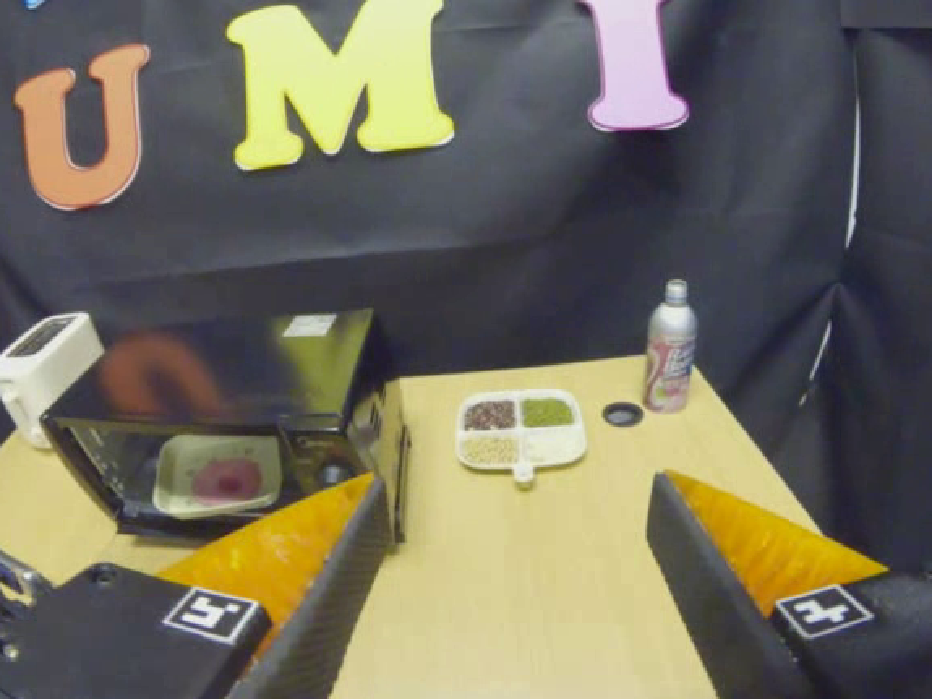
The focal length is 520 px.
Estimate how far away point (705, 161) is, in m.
0.737
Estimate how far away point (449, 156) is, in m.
0.722
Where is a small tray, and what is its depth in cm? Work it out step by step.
Location: (500, 445)
Edge pixels: (456, 437), (585, 437)
Size in pixels = 585 - 456 = 129 px
Real size ≈ 15.6 cm
Distance = focal length × real size / size in pixels = 520 × 15.6 / 129 = 62.9 cm
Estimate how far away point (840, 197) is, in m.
0.747
